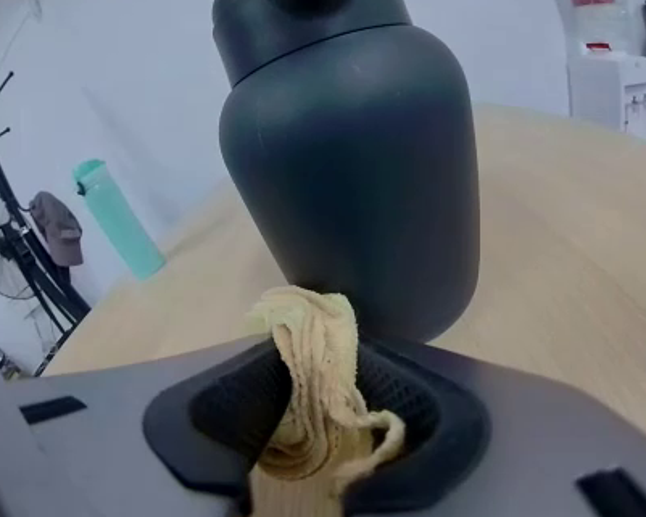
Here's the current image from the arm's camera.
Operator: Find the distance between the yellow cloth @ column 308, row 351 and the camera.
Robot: Roughly 3.9 in from the viewpoint.
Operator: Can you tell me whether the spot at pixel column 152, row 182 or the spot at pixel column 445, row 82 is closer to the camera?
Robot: That's the spot at pixel column 445, row 82.
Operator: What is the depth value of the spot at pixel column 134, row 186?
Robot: About 42.2 in from the camera.
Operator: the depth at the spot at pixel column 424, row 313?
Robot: Its depth is about 5.1 in.
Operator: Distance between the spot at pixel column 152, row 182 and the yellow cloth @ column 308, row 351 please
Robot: Close to 53.5 in.
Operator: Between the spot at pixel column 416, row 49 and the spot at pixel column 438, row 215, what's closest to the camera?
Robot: the spot at pixel column 416, row 49
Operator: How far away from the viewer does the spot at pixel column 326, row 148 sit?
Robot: Close to 2.9 in.
